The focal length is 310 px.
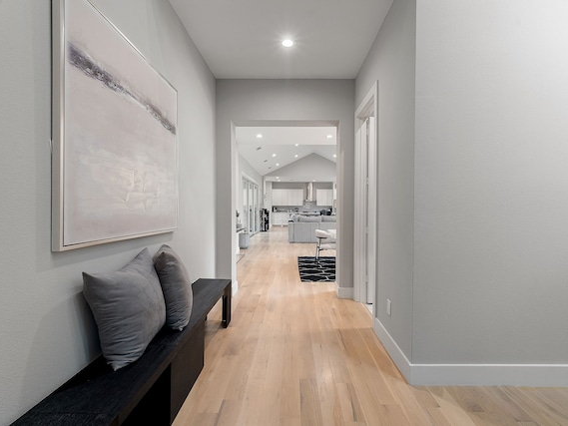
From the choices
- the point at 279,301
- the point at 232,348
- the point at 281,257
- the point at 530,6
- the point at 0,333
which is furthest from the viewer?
the point at 281,257

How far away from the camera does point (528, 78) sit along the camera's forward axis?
6.03ft

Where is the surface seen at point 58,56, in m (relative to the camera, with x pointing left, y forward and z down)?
(0.87, 1.23, -0.60)

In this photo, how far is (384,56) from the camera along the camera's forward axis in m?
2.47

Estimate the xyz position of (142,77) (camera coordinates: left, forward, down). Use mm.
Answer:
(840, 1880, -807)

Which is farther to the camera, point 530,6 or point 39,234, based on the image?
point 530,6

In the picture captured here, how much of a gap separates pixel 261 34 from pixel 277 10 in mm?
365

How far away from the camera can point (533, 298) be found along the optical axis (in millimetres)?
1865

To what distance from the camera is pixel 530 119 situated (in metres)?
1.84

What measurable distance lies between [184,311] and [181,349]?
8.0 inches

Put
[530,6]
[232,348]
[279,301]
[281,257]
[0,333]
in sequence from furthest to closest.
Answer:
[281,257] → [279,301] → [232,348] → [530,6] → [0,333]

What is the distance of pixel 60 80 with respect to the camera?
124cm

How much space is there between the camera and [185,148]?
2681 mm

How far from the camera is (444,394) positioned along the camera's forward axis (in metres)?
1.79

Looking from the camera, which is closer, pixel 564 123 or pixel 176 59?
pixel 564 123

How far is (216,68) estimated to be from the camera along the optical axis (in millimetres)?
3441

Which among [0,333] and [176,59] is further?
[176,59]

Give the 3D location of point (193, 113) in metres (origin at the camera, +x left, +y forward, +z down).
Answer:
(0.84, 2.91, -0.92)

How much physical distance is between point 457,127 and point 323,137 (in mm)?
6288

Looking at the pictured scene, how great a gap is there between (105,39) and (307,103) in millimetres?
2475

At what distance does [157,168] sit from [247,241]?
20.5 ft

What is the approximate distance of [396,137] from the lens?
85.5 inches

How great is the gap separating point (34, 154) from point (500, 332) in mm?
2547
